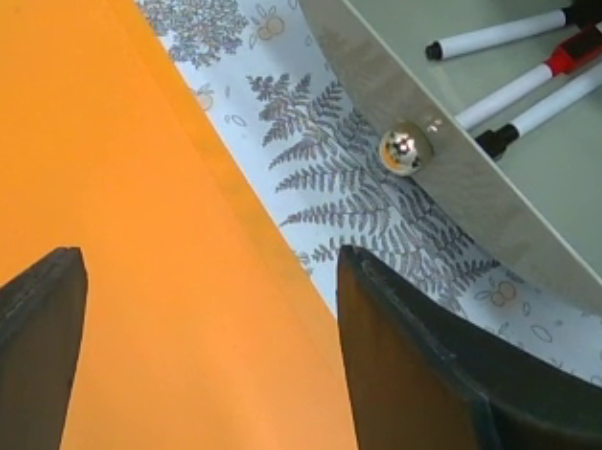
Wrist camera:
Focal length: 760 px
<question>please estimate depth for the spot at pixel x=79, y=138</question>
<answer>Roughly 37.4cm.</answer>
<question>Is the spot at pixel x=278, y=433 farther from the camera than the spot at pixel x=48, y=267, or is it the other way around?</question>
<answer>The spot at pixel x=278, y=433, it's more distant.</answer>
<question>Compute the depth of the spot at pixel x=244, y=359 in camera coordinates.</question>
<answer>It's roughly 35.4cm from the lens.</answer>
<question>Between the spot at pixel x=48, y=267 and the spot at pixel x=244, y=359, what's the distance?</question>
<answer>23.4cm</answer>
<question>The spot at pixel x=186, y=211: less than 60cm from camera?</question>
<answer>yes</answer>
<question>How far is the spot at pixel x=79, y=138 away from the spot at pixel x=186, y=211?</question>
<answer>roughly 6.8cm</answer>
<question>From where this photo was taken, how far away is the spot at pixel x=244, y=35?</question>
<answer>Roughly 40.4cm from the viewpoint.</answer>
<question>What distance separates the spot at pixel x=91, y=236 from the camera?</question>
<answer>Approximately 36.0cm.</answer>
